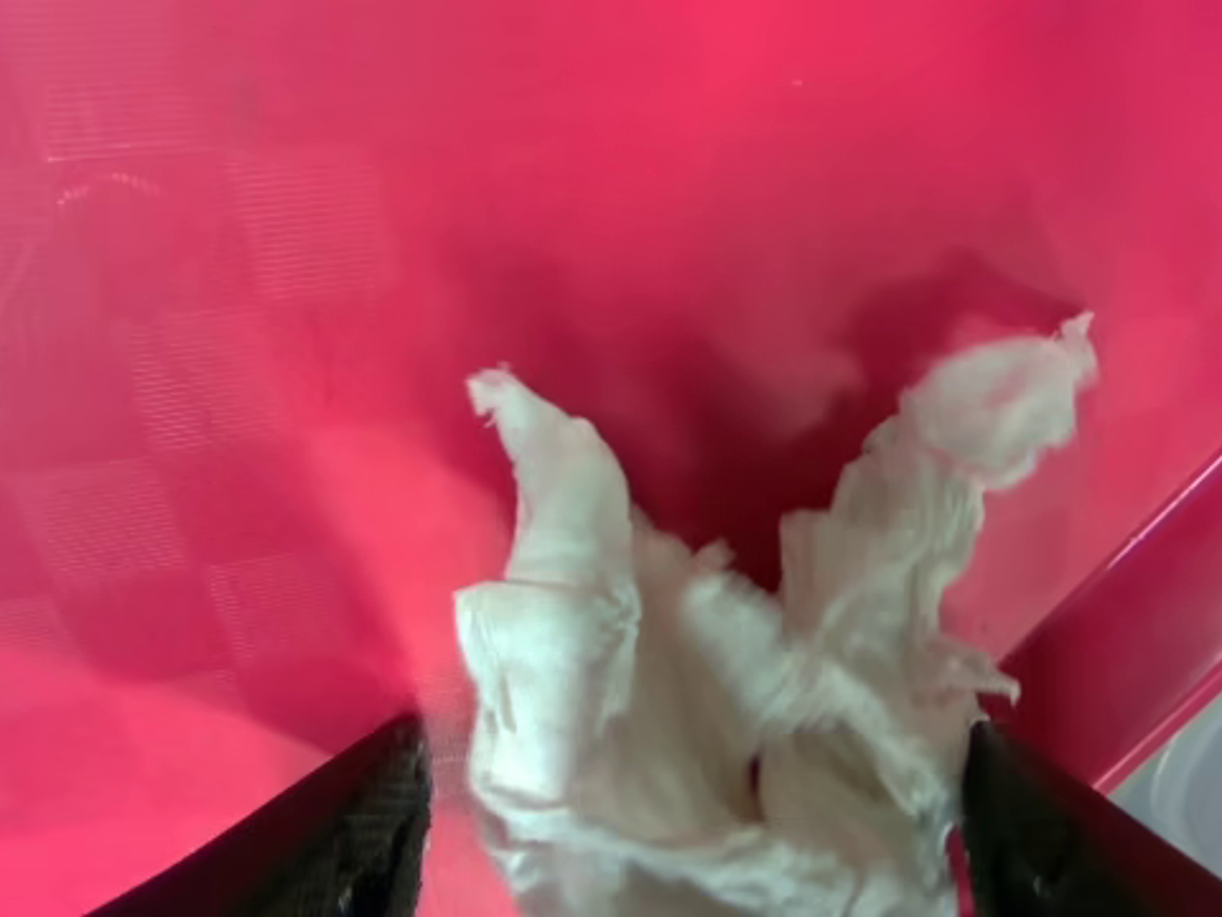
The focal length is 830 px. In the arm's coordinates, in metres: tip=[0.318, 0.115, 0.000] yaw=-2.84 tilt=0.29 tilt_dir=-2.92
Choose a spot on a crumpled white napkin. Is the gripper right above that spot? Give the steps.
Crumpled white napkin: at (726, 701)
Going straight down, the gripper lands at: (690, 758)
Error right in the image ~ 0.002 m
Error up in the image ~ 0.014 m
Image right, in the arm's axes = (cos(yaw), sin(yaw)) = (cos(-2.84), sin(-2.84)) = (-0.955, -0.297)
Image up, in the arm's axes = (-sin(yaw), cos(yaw)) = (0.297, -0.955)
Move = error right * image right + error up * image up = 0.002 * (-0.955, -0.297) + 0.014 * (0.297, -0.955) = (0.002, -0.014) m
New position = tip + move = (0.318, 0.115) + (0.002, -0.014) = (0.320, 0.101) m
Length of the move = sqrt(0.002**2 + (-0.014)**2) = 0.014 m
Lined up (within 0.02 m)? 0.014 < 0.02, so yes
